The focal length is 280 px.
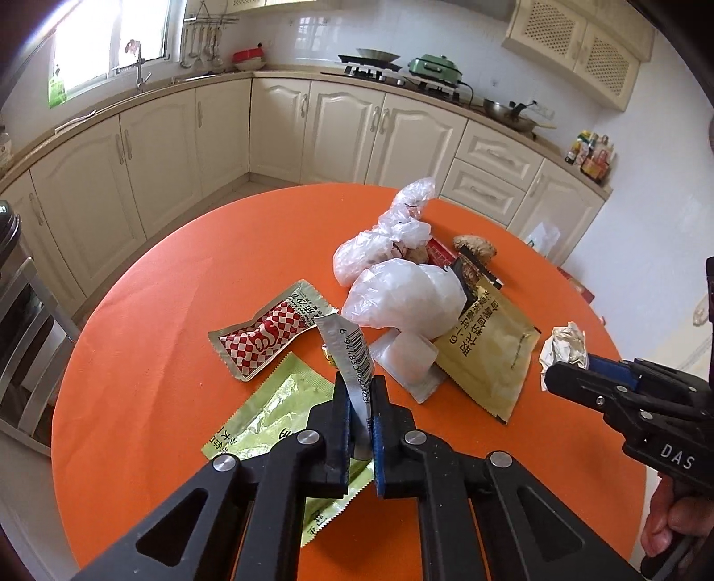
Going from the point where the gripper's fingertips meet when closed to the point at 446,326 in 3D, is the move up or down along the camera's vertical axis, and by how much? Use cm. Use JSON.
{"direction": "up", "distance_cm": 2.6}

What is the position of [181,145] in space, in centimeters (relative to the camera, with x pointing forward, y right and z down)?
(92.8, -82.1, -77.3)

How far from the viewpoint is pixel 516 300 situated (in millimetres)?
236

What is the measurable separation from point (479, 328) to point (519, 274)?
13.2 centimetres

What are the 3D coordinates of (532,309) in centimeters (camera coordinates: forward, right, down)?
(23.4, 16.9, -0.2)

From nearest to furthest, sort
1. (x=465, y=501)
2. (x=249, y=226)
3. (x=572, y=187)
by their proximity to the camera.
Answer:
(x=465, y=501), (x=249, y=226), (x=572, y=187)

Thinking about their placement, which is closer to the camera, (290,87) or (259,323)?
(259,323)

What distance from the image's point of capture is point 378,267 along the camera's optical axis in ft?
0.51

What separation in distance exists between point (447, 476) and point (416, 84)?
1546 mm

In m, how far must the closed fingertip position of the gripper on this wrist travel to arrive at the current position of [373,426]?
0.04

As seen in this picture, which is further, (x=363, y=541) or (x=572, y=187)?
(x=572, y=187)

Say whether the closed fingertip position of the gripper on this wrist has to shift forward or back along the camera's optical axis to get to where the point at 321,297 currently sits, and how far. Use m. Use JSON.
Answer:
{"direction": "forward", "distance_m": 0.055}

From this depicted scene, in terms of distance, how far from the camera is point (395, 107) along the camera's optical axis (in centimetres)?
101.0

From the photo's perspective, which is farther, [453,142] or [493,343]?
[453,142]

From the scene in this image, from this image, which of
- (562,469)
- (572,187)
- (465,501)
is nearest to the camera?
(465,501)

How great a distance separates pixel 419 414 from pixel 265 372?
0.303ft

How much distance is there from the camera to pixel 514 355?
0.613ft

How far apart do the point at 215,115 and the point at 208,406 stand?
58.88 inches

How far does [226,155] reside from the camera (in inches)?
49.39

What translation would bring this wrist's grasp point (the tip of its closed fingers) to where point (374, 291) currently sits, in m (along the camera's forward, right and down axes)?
(0.015, 0.009, -0.046)

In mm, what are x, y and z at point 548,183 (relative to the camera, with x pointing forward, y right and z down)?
(975, 887, -597)

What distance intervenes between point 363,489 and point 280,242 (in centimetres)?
19.3

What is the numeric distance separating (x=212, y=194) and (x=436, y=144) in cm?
120.9

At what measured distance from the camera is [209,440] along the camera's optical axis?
0.12 metres

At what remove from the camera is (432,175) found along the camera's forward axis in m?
1.20

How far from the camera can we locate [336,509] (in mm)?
101

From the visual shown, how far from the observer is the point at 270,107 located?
116.2 centimetres
